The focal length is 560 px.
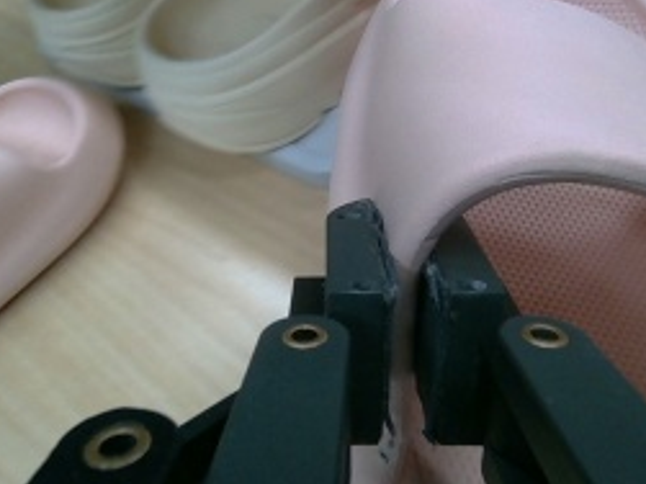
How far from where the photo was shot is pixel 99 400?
227 mm

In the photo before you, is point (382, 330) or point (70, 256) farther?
point (70, 256)

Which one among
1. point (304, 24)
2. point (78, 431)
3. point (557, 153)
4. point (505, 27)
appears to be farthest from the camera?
point (304, 24)

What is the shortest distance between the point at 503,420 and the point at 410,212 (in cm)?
3.4

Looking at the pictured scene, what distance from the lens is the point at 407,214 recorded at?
9.1cm

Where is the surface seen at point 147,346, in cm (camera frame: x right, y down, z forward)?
(-7.2, 4.3, 23.6)

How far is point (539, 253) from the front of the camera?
16.4 cm

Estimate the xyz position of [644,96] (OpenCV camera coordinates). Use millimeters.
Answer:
(59, -26, 98)

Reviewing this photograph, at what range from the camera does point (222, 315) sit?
236 millimetres

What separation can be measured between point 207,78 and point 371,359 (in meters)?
0.178

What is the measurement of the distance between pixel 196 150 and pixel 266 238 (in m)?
0.071

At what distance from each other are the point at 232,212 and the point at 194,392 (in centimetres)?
8.4

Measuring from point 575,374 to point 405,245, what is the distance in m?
0.034

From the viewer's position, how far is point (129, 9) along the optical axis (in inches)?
10.48

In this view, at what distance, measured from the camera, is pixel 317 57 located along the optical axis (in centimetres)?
24.1

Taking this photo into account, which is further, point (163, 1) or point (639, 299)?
point (163, 1)

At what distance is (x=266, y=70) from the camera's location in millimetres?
229

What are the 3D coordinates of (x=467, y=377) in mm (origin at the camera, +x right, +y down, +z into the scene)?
(20, 19, 79)

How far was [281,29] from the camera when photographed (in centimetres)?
22.6

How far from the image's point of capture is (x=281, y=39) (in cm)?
22.8

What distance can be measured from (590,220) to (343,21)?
0.468 feet

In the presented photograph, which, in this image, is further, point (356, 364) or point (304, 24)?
point (304, 24)

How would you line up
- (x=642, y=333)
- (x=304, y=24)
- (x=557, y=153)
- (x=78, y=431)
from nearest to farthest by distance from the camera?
(x=78, y=431)
(x=557, y=153)
(x=642, y=333)
(x=304, y=24)
